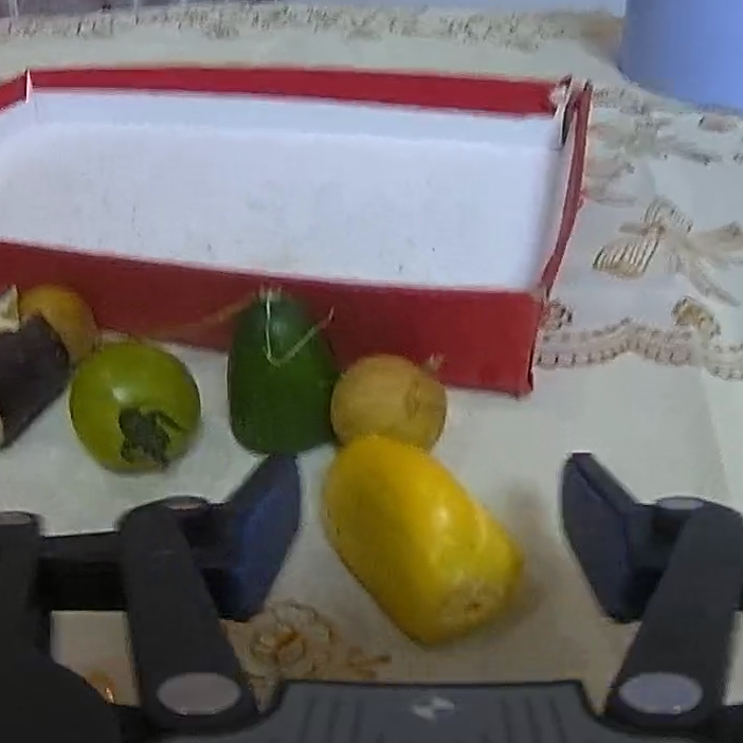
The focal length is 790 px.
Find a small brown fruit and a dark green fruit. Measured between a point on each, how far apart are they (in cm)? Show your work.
Small brown fruit: at (388, 401), depth: about 19.0 cm
Dark green fruit: at (281, 383), depth: about 19.7 cm
Difference in the image plane: about 2.8 cm
Depth difference = 19.7 - 19.0 = 0.7 cm
Total distance = sqrt(difference in the image plane^2 + depth difference^2) = sqrt(2.8^2 + 0.7^2) = 2.9 cm
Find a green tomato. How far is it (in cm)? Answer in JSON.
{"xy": [134, 406], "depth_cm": 18.3}
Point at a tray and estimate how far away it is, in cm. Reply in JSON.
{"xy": [138, 283], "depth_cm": 22.7}
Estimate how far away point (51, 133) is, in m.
0.408
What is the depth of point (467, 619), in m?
0.142
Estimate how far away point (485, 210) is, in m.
0.324
